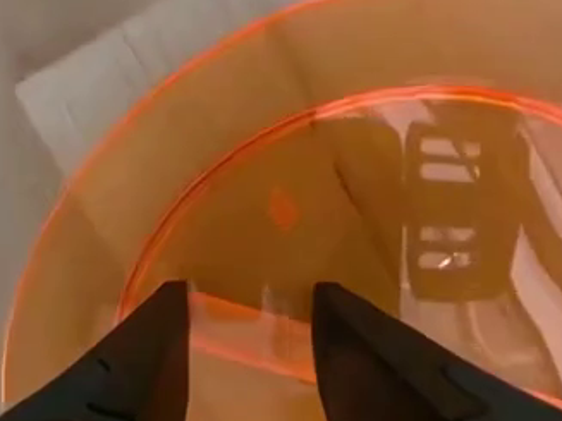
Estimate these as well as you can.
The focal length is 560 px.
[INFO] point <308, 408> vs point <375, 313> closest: Point <375, 313>
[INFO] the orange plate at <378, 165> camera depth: 10.7 centimeters
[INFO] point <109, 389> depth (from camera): 6.1 centimeters
